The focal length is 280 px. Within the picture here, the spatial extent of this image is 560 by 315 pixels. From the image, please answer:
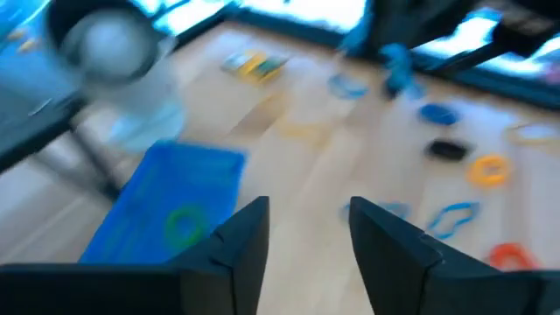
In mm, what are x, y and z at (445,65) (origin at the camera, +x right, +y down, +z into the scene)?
(302, -176, 519)

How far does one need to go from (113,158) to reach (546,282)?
44.7 centimetres

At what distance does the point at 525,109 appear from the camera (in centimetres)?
48.5

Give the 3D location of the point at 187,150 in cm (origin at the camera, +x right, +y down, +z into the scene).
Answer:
(-11.1, -1.2, 33.1)

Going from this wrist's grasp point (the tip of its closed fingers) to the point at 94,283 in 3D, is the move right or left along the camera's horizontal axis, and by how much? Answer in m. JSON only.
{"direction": "left", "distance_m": 0.034}

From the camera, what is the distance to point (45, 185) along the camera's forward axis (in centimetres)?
36.0

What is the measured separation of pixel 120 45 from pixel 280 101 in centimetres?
25.2

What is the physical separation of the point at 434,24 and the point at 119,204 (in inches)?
12.71

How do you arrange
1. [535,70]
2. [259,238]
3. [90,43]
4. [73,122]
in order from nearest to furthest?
[259,238] < [73,122] < [90,43] < [535,70]

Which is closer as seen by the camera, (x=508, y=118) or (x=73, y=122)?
(x=73, y=122)

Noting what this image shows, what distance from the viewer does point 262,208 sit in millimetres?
92

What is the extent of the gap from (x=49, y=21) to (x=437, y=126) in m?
0.513

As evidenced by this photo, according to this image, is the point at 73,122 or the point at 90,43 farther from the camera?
the point at 90,43

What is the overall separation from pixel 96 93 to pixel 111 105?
0.033m

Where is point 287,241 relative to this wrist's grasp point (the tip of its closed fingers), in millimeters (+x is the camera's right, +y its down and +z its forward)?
(-5, 71, 207)

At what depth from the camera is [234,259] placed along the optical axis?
61 millimetres

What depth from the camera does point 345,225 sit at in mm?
331

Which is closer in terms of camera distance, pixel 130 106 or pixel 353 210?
pixel 353 210

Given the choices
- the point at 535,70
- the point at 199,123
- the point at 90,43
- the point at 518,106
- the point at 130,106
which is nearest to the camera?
the point at 90,43

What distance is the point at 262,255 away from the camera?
0.286 ft

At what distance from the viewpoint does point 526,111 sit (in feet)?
1.580

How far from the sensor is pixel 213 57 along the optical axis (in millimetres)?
574

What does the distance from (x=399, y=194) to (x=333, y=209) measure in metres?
0.090

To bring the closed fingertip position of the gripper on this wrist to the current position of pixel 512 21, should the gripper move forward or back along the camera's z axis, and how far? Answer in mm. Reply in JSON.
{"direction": "forward", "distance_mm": 100}

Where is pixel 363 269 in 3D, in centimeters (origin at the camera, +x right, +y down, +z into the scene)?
(2.6, 3.5, 9.1)

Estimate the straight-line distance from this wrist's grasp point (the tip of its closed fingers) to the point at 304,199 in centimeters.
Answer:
24.7

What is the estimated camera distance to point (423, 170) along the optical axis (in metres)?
0.389
